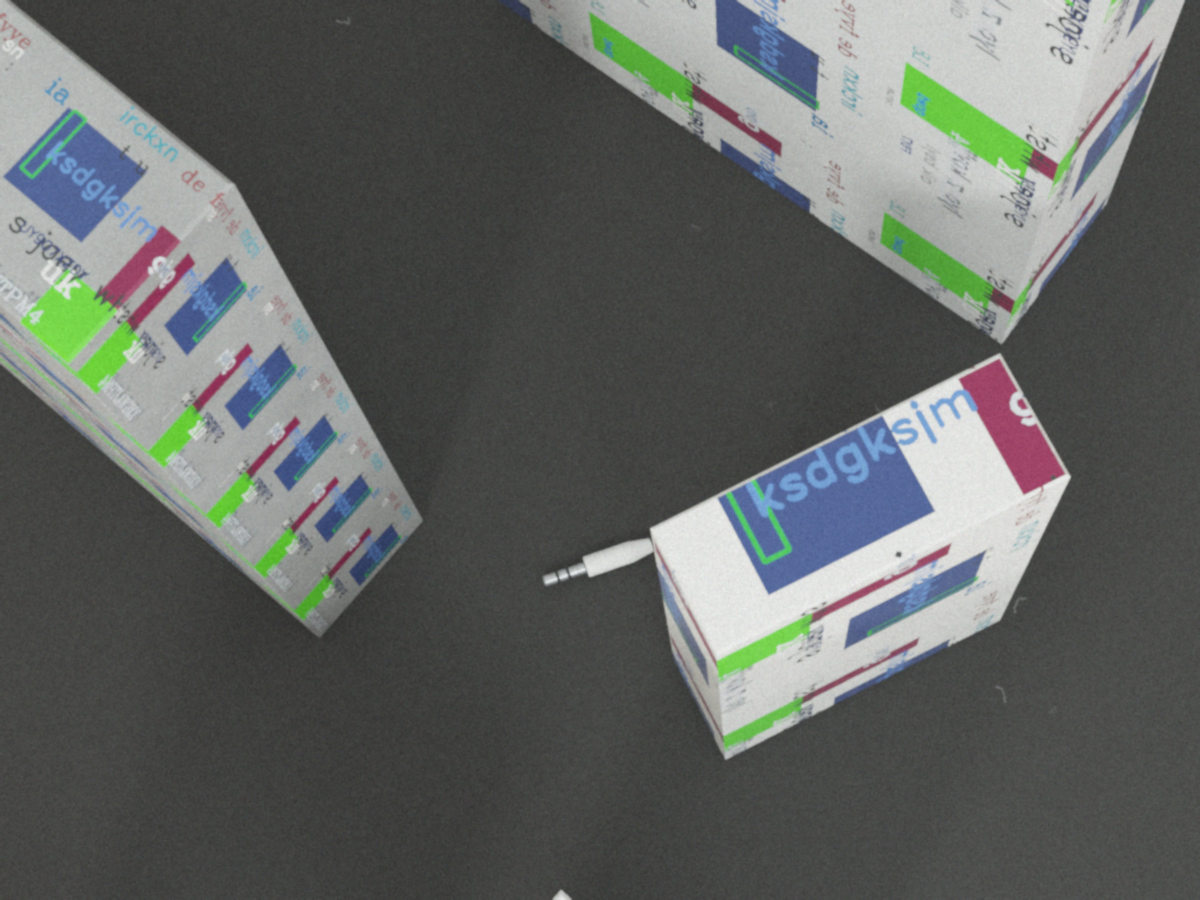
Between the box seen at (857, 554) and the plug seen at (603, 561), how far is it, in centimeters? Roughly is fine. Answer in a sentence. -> The straight-line distance between the plug seen at (603, 561) and the box seen at (857, 554) is 19 centimeters.
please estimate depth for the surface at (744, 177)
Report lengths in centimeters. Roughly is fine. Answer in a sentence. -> The picture puts the surface at (744, 177) at a depth of 82 centimeters.
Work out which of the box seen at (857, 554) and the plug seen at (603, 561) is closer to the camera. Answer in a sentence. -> For the box seen at (857, 554) versus the plug seen at (603, 561), closer to the camera is the box.
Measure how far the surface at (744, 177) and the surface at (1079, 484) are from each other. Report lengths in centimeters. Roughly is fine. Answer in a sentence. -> The straight-line distance between the surface at (744, 177) and the surface at (1079, 484) is 15 centimeters.
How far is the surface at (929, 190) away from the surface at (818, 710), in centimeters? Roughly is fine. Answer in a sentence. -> The distance separating the surface at (929, 190) and the surface at (818, 710) is roughly 16 centimeters.
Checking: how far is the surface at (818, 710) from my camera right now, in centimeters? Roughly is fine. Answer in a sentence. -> The distance from the camera to the surface at (818, 710) is 77 centimeters.
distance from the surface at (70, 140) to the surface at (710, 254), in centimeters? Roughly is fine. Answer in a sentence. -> The distance of the surface at (70, 140) from the surface at (710, 254) is about 33 centimeters.
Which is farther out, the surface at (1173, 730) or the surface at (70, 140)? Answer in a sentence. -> Checking the surface at (1173, 730) against the surface at (70, 140), the farther from the camera turns out to be the surface at (1173, 730).
